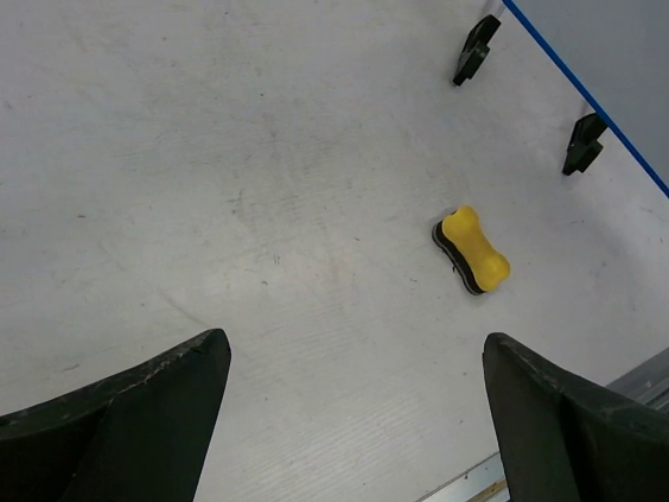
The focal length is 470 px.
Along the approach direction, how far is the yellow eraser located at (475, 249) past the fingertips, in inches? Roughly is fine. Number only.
7

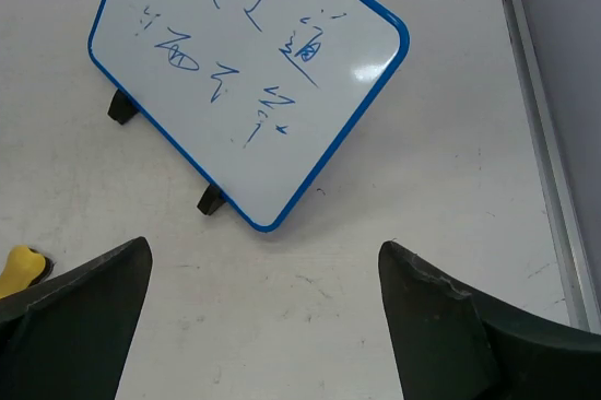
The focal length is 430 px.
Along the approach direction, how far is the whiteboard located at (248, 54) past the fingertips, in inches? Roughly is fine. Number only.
10

